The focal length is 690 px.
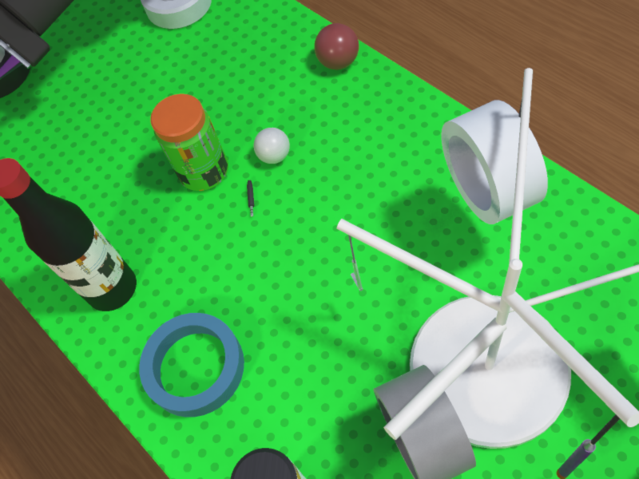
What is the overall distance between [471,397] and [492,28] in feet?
4.563

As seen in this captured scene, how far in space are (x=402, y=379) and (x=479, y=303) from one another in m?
0.158

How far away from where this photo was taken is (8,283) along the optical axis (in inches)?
31.56

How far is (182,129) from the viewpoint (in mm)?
733

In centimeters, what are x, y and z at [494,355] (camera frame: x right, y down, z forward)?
(15.9, 10.6, 62.9)

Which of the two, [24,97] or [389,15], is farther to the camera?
[389,15]

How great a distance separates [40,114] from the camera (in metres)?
0.923

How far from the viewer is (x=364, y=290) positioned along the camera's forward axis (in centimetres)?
73.9

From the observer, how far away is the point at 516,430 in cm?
63.6

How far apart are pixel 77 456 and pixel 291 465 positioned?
103.2 centimetres

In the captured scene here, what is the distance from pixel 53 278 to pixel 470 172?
0.485m

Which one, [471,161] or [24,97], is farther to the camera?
[24,97]

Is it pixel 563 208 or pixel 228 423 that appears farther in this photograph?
pixel 563 208

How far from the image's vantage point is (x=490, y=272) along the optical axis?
2.393 ft

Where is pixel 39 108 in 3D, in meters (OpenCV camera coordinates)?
(-0.377, -0.176, 0.928)

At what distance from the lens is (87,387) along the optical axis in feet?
4.848

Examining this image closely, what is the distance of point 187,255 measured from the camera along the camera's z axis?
78.8cm

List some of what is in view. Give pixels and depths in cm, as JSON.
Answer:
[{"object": "plug", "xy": [250, 196], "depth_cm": 80.7}, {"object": "ball", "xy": [271, 145], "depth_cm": 79.9}]
